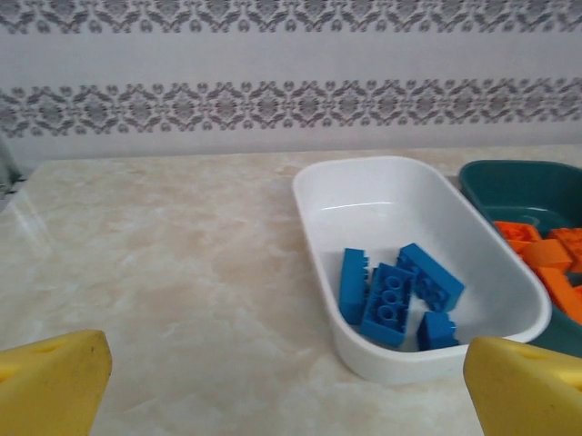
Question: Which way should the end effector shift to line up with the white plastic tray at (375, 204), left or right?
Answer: right

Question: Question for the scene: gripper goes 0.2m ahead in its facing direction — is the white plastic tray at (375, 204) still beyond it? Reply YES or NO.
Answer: YES

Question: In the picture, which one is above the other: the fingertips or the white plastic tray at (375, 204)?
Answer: the white plastic tray at (375, 204)

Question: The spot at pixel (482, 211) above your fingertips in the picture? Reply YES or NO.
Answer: YES

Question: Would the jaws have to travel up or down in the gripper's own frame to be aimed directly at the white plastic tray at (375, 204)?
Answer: down

